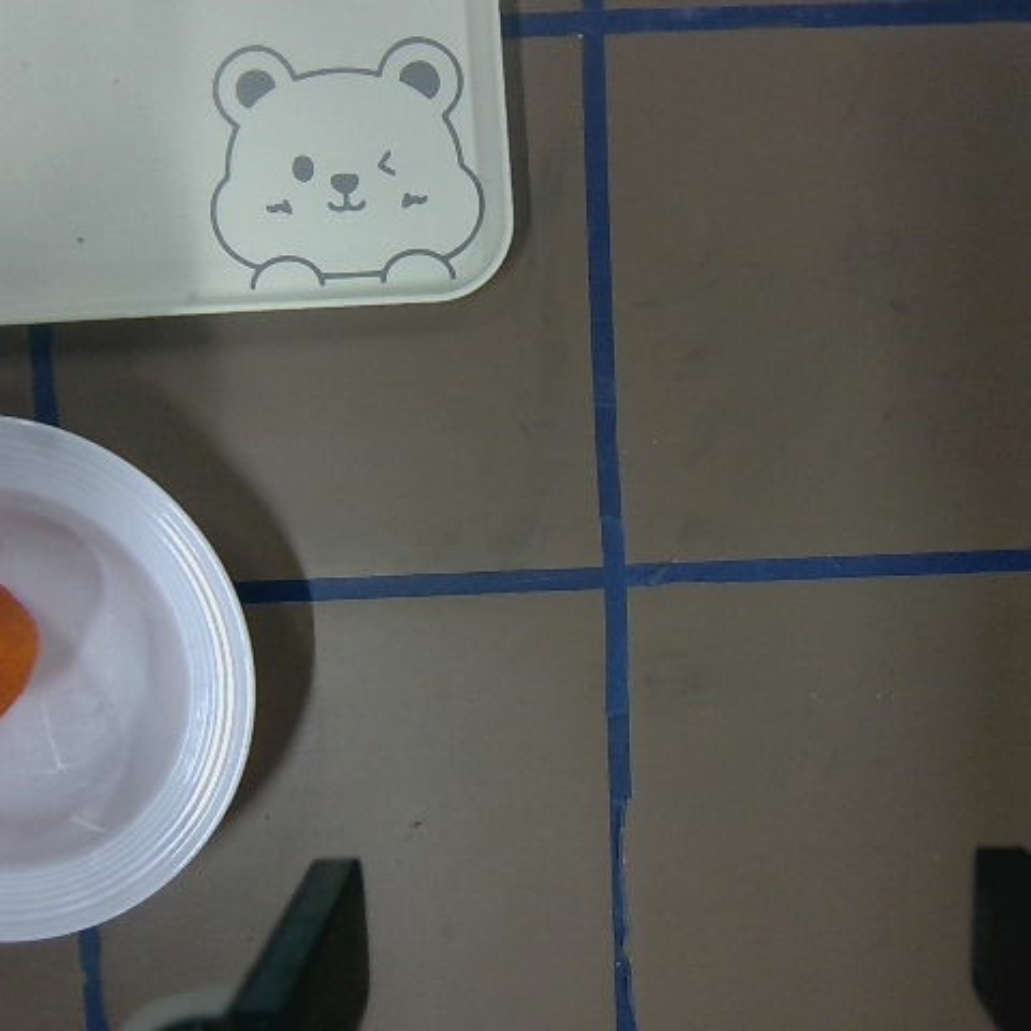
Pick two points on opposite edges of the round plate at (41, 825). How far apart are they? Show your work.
Real size ≈ 21.6 cm
Edge pixels: (75, 437), (75, 931)
Size in pixels = 931 − 437 = 494 px
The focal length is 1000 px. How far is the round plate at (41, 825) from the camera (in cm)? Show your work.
Distance from the camera = focal length × real size / size in pixels = 1000 × 21.6 / 494 = 43.7 cm
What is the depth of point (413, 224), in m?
0.43
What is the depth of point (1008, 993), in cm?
13.4
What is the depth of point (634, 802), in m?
0.47
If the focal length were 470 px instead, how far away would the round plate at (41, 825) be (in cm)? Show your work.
Distance from the camera = focal length × real size / size in pixels = 470 × 21.6 / 494 = 20.6 cm
